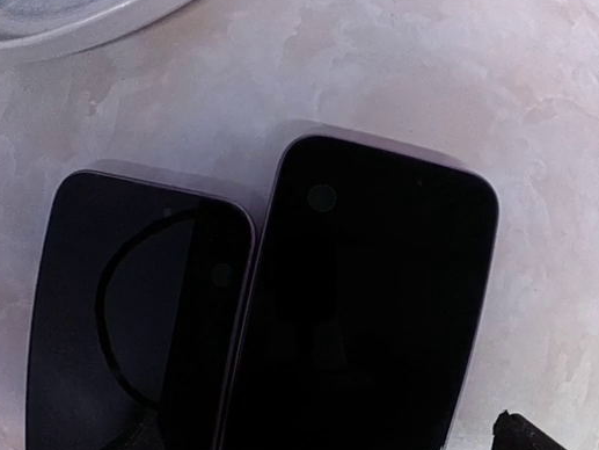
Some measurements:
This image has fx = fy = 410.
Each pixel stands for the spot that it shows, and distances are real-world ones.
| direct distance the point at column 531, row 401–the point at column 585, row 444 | 4 cm |
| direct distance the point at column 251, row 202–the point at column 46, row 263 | 7 cm |
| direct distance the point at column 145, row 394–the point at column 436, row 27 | 17 cm |
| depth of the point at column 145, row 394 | 11 cm |
